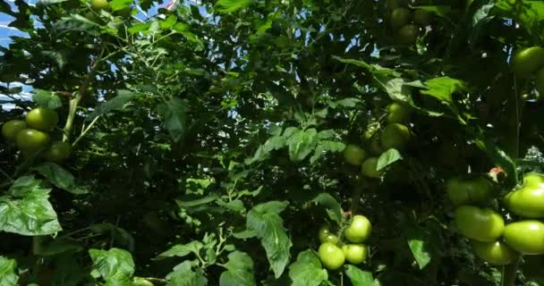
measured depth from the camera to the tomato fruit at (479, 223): 102.7 cm
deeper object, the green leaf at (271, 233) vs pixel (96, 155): pixel (96, 155)
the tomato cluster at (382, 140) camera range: 120.1 cm
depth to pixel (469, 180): 106.8 cm
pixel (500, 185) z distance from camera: 109.4 cm
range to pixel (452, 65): 109.8 cm
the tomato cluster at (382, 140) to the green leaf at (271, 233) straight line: 28.2 cm
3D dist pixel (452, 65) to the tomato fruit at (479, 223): 27.8 cm
